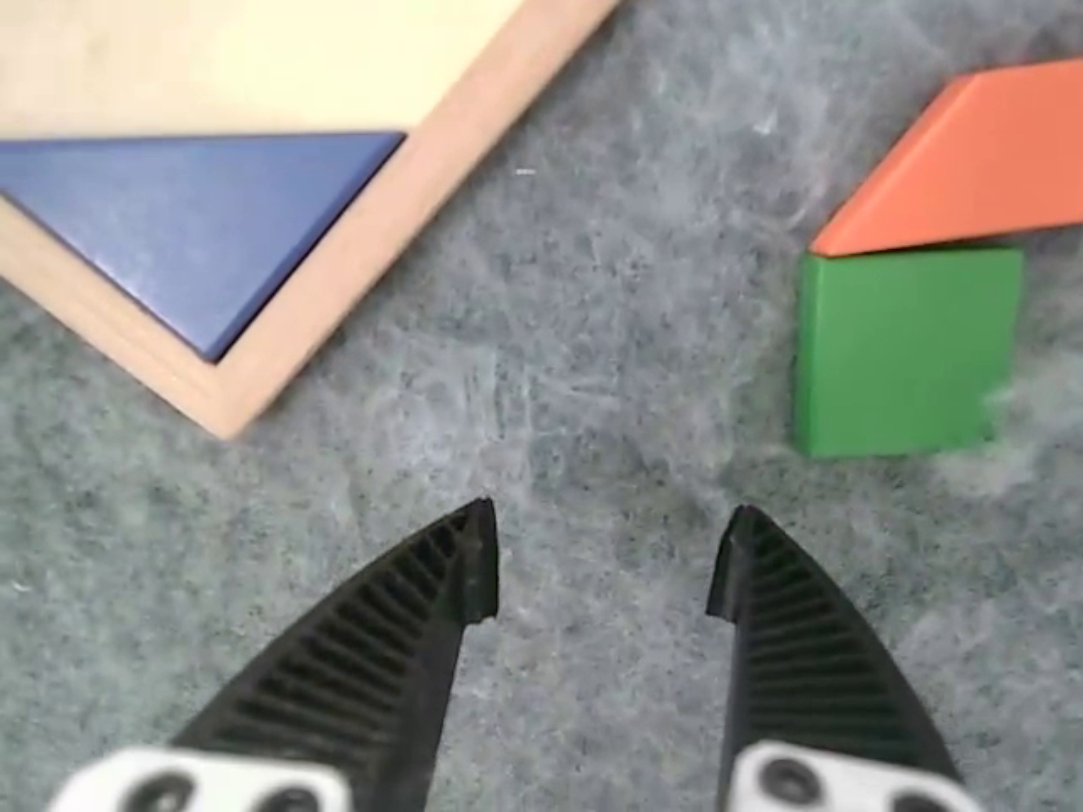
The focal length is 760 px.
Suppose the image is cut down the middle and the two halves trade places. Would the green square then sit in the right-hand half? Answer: no
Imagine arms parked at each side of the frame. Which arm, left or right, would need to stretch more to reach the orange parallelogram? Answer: left
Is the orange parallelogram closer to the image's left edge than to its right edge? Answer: no
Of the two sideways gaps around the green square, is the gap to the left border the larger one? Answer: yes
